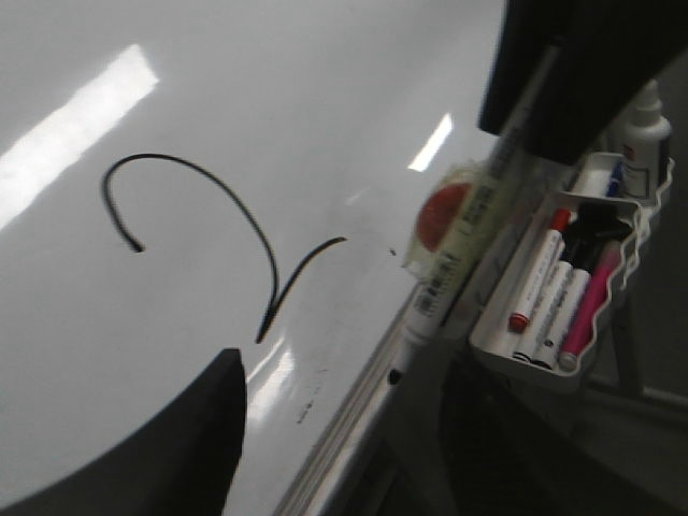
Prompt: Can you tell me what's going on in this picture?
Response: A dark gripper is in front of a glossy white board with a black curved line drawn on it, with a white tray of markers and a bottle off to the right.

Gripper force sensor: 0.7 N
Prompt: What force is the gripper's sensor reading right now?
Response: 0.7 N

Prompt: How far is point column 559, row 289 beyond point column 216, row 212 as seen from the camera, in cm? Return JSON.
Response: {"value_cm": 17.4}

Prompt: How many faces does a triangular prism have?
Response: Five faces.

Prompt: Work out how far the small white tray at column 559, row 291 is from the camera's viewpoint. Give it in cm. Return JSON.
Response: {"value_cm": 43.7}

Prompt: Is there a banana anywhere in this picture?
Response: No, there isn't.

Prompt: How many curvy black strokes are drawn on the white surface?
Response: There is one continuous black stroke.

